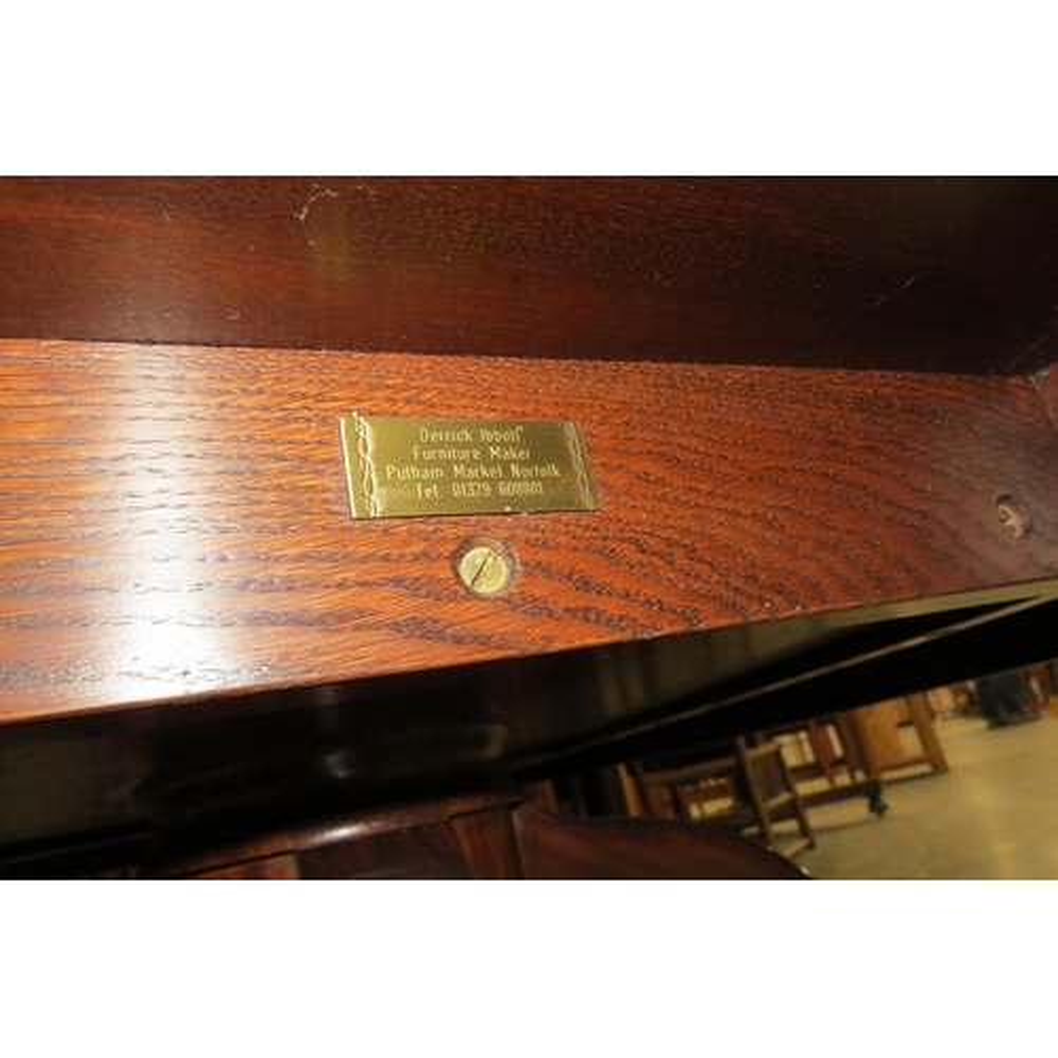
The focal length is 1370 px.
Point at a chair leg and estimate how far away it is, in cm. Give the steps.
Pixel: (773, 803)
Endpoints: (741, 737), (798, 851)
Size in the image = √((798 − 741)² + (851 − 737)²) = 127 px
Real size ≈ 43.8 cm
Depth = focal length × real size / size in the image = 1370 × 43.8 / 127 = 472.5 cm
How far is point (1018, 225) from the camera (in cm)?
127.4
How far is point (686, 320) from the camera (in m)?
1.322
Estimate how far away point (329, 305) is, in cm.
120.8
